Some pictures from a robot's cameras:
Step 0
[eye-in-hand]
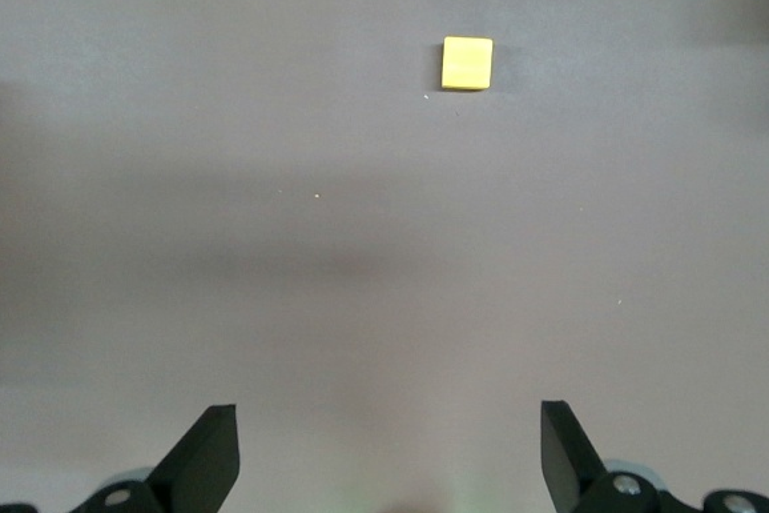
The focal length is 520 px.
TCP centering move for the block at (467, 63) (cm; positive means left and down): [-6.0, -18.2]
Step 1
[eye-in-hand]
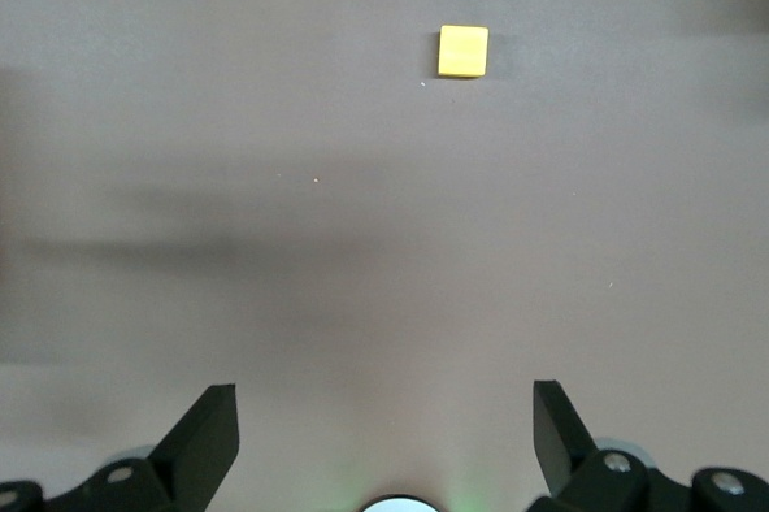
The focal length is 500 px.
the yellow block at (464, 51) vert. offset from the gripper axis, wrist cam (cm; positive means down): -18.2
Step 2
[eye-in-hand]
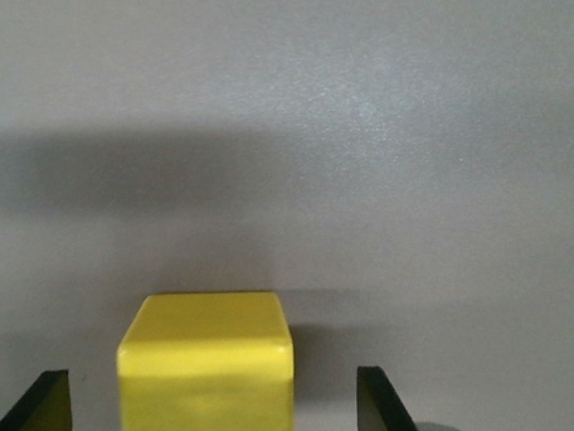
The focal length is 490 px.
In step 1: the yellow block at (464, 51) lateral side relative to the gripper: right
